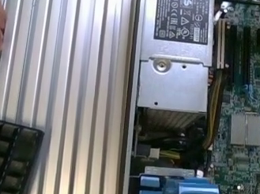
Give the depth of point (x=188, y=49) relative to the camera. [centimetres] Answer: Approximately 28.3 centimetres
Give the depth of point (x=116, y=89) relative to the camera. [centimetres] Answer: Approximately 45.0 centimetres
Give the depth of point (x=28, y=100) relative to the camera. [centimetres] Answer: Approximately 44.9 centimetres
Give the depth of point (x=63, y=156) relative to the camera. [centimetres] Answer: Approximately 43.1 centimetres
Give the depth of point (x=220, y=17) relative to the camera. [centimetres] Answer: Approximately 45.0 centimetres
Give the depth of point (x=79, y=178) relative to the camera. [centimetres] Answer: Approximately 42.3 centimetres
